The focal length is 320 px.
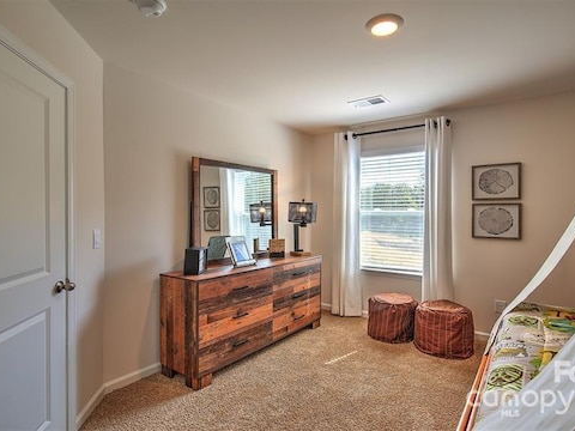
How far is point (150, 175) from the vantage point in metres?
2.56

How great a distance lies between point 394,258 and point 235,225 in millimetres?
1959

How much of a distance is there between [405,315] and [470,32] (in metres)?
2.44

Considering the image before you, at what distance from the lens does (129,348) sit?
7.94 ft

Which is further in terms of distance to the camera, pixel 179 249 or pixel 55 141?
pixel 179 249

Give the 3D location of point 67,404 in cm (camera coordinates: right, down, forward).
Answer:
(-121, 104, 177)

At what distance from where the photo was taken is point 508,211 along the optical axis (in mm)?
3049

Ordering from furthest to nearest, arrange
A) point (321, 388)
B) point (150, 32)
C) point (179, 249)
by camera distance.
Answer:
point (179, 249) > point (321, 388) > point (150, 32)

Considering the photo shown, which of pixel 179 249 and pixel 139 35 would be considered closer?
pixel 139 35

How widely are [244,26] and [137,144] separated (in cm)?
124

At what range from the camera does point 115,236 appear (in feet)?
7.68

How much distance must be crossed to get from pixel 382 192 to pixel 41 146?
3297 millimetres

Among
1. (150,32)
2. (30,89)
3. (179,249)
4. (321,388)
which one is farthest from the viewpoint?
(179,249)

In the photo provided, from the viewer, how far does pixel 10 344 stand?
4.49ft

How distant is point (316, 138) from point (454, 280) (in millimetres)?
2462

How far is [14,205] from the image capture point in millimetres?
1392

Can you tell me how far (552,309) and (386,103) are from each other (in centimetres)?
223

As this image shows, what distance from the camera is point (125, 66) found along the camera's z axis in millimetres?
2348

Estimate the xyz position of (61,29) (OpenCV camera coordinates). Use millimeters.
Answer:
(-1237, -1024, 1762)

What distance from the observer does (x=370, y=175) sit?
394 centimetres

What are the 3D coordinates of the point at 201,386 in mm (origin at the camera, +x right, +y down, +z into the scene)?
(-623, 1249, 2325)

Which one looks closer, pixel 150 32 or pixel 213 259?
pixel 150 32

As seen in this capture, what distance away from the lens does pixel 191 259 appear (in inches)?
98.9
